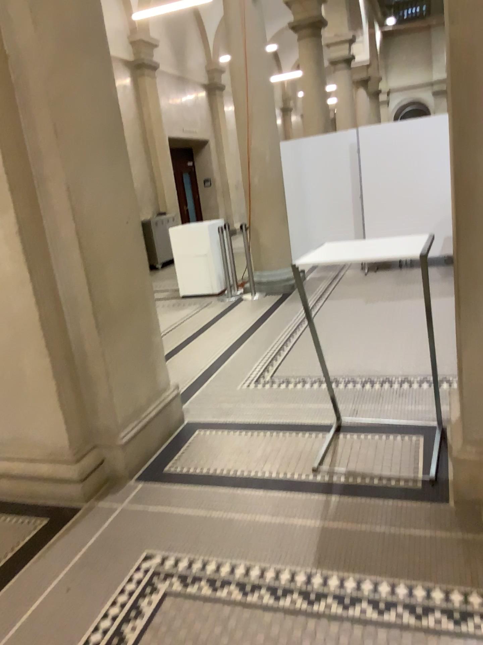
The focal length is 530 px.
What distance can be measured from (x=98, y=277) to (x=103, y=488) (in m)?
1.13

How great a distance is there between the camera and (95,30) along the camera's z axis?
283cm

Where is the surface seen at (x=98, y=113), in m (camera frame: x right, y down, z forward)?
(-0.76, -1.08, 2.86)

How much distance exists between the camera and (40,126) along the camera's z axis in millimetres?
2537

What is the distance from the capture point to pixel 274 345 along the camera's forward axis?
4.85 m

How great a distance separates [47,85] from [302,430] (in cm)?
231

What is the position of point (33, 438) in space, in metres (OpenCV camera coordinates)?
(-1.12, 0.67, 2.90)

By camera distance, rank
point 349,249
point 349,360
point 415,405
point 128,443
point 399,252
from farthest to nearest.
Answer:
point 349,360 → point 415,405 → point 128,443 → point 349,249 → point 399,252

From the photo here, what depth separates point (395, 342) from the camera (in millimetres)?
4477

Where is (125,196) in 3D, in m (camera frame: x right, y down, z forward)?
(-0.67, -0.69, 3.12)

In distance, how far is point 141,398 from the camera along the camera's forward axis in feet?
10.3

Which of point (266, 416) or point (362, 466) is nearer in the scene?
point (362, 466)

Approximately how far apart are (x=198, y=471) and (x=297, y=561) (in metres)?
0.92

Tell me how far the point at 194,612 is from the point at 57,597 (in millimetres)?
581

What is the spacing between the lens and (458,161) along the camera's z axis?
201cm

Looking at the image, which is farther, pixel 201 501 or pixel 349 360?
pixel 349 360

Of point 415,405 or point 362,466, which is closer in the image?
point 362,466

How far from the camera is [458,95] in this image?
1959mm

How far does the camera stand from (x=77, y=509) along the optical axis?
8.98 feet

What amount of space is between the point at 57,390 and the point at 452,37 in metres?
2.34

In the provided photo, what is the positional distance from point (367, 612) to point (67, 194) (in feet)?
7.36

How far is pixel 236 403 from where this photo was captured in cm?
377

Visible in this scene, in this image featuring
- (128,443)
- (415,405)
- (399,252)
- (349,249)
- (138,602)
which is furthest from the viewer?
(415,405)
